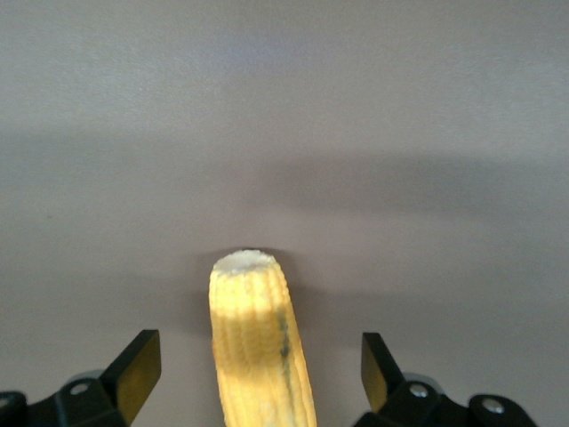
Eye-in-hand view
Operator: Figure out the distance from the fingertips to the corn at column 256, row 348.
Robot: roughly 9 millimeters
